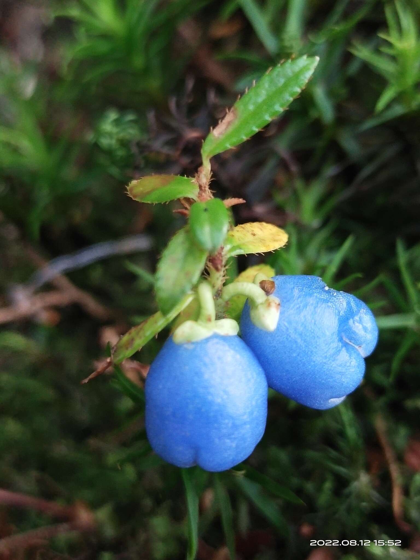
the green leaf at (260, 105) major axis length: 1.2 cm
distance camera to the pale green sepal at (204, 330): 5.2 cm
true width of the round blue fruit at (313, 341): 1.1 cm
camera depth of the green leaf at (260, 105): 5.4 cm
